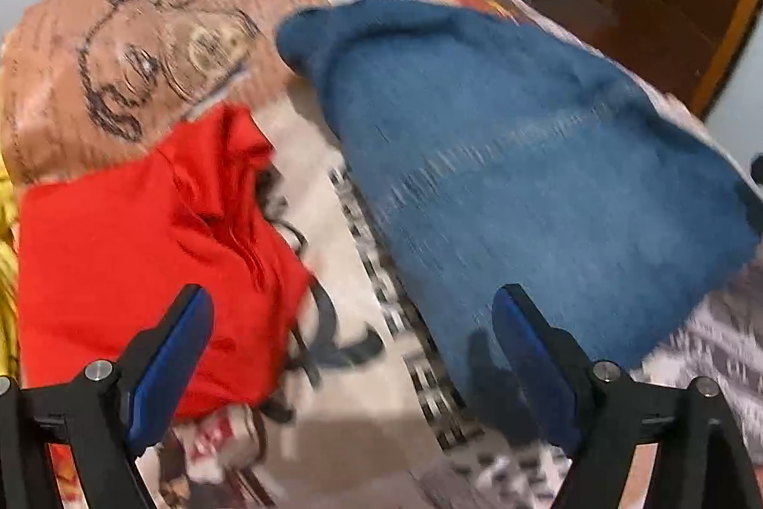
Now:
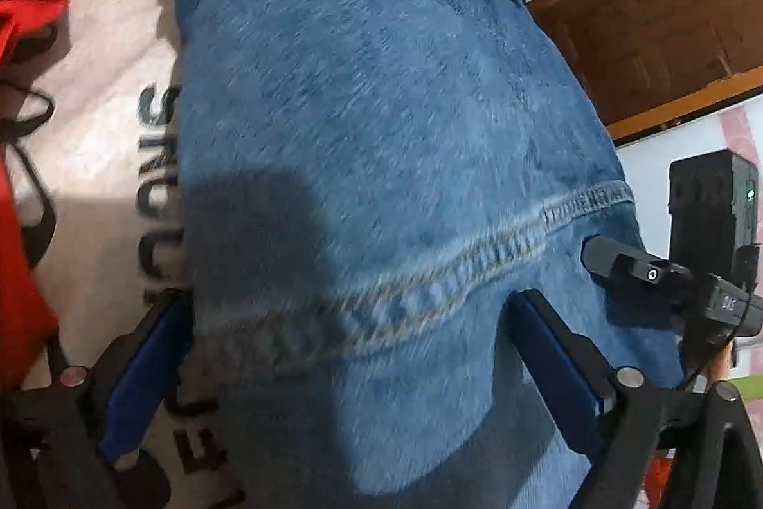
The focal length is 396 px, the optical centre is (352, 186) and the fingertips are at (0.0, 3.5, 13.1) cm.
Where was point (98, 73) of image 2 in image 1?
[302, 177]
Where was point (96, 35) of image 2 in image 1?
[291, 164]
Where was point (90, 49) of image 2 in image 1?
[292, 171]
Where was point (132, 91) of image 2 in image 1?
[322, 176]
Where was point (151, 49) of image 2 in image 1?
[323, 156]
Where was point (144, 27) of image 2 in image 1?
[315, 149]
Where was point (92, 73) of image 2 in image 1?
[299, 179]
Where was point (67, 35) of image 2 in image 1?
[277, 171]
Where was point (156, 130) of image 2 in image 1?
[345, 189]
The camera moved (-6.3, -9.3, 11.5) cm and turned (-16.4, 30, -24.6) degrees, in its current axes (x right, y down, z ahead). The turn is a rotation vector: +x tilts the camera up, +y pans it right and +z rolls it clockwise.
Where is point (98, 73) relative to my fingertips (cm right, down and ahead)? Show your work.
In image 1: (302, 177)
Lens distortion: too large to triangulate
Depth by eye ≈ 11.9 cm
Right of the camera ≈ -9.3 cm
Down from the camera ≈ -4.1 cm
From the fingertips = (right, down, depth) - fingertips = (-9.3, -4.1, 11.9) - (0.0, 3.5, 13.1) = (-9.3, -7.6, -1.2) cm
Between the fingers? no
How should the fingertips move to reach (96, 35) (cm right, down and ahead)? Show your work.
In image 1: (291, 164)
Lens distortion: too large to triangulate
Depth by eye ≈ 12.3 cm
Right of the camera ≈ -10.0 cm
Down from the camera ≈ -5.9 cm
From the fingertips = (right, down, depth) - fingertips = (-10.0, -5.9, 12.3) - (0.0, 3.5, 13.1) = (-10.0, -9.4, -0.8) cm
Between the fingers? no
